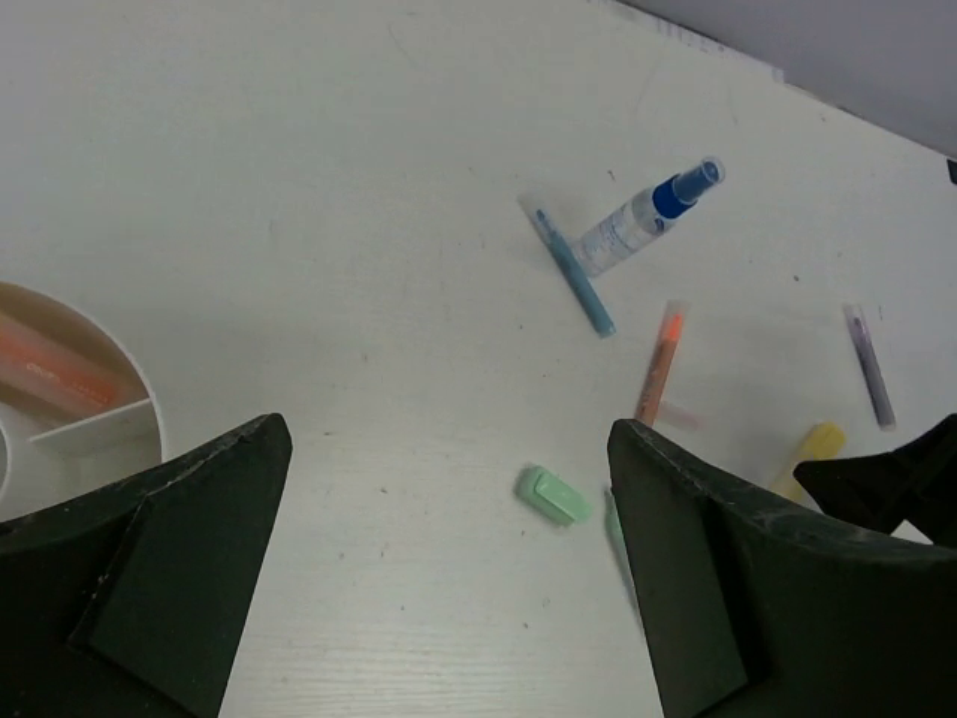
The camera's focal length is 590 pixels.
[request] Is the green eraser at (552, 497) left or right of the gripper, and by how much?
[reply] Probably 58 mm to the right.
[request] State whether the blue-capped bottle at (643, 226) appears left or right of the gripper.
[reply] Right, as far as I can tell.
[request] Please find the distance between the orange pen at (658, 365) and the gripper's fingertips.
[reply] It measures 327 mm.
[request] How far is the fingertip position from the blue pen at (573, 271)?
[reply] 304 mm in a straight line.
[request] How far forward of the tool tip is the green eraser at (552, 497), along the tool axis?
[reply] 88 mm more.
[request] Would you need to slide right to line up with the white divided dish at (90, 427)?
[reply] no
